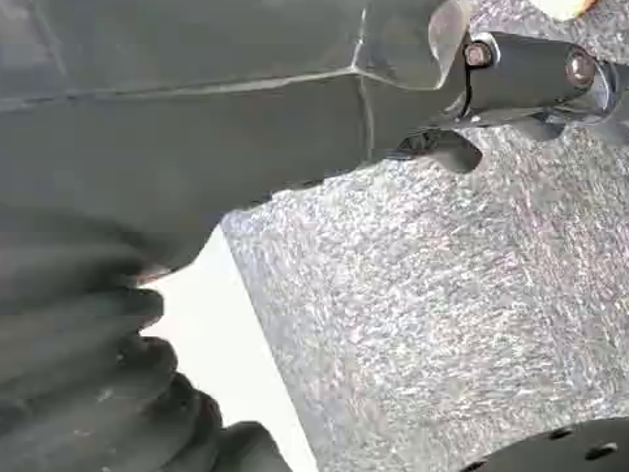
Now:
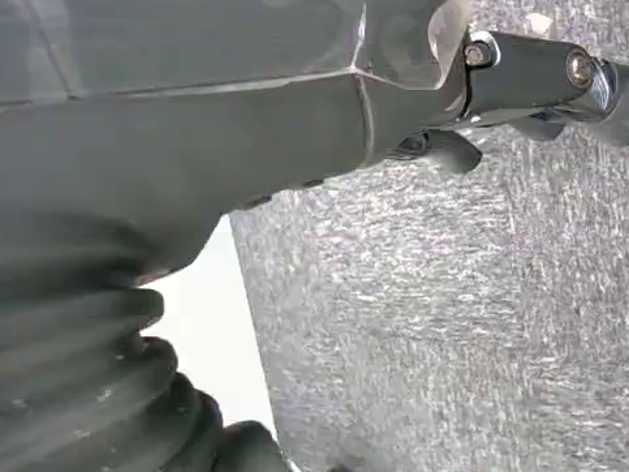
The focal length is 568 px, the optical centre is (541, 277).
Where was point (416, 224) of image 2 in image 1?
[440, 304]
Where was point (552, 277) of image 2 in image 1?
[579, 316]
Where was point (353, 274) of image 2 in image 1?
[393, 370]
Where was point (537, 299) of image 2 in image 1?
[570, 343]
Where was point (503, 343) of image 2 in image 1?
[549, 398]
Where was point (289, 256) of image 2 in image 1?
[331, 371]
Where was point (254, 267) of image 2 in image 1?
[302, 392]
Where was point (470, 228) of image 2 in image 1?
[491, 293]
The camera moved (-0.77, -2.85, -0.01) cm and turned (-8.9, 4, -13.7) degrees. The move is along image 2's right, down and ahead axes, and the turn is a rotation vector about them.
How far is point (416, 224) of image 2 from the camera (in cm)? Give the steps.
In image 1: (440, 304)
Lens distortion: small
Without the rotation = (440, 304) rotated by (8.9, -4, 13.7) degrees = (405, 186)
Shift in y = 186 - 224 = -38 px
Pixels from centre = 186 - 277 = -91 px
Depth = (focal length * move down - pixels from centre * move ahead) / shift = (568 * (-2.85) - (-91) * (-0.01)) / (-38) = (-1618.8 - 0.91) / (-38) = -1619.71 / (-38) = 42.6 cm
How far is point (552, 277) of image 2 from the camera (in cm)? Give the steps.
In image 1: (579, 316)
Lens distortion: small
Without the rotation = (579, 316) rotated by (8.9, -4, 13.7) degrees = (540, 232)
Shift in y = 232 - 277 = -45 px
Pixels from centre = 232 - 277 = -45 px
Depth = (focal length * move down - pixels from centre * move ahead) / shift = (568 * (-2.85) - (-45) * (-0.01)) / (-45) = (-1618.8 - 0.45) / (-45) = -1619.25 / (-45) = 36.0 cm
